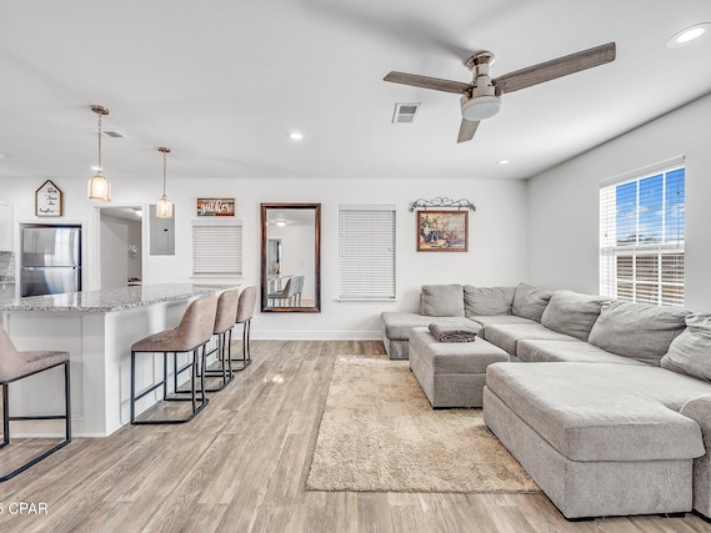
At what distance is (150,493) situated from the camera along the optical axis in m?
1.84

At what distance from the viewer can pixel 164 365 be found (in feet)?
10.1

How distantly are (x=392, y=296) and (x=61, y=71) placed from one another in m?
4.44

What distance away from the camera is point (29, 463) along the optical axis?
2.08m

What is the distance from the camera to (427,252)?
5489 millimetres

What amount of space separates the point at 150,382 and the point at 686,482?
3.58 meters

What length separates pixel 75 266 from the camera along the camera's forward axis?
5381 mm

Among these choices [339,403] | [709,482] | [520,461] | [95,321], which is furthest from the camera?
[339,403]

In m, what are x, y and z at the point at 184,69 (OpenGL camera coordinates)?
(-1.15, 1.33, -2.33)

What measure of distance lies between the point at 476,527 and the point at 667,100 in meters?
3.40

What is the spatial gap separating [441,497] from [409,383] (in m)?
1.65

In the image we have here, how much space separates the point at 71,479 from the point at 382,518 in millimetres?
1757

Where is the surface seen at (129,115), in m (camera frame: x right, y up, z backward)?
(-1.99, 1.33, -3.06)

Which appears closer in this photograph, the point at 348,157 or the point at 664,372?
the point at 664,372

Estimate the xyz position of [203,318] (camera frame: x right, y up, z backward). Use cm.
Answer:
(-122, -42, -277)

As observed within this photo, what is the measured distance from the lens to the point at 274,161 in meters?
4.49

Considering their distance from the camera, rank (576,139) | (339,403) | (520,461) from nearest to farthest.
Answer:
(520,461), (339,403), (576,139)

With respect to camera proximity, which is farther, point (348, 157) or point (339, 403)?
point (348, 157)

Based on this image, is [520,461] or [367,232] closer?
[520,461]

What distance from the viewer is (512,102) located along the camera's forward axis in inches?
111

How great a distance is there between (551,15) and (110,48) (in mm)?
2522

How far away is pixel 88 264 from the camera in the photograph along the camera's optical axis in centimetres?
539

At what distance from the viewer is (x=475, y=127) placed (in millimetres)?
2673
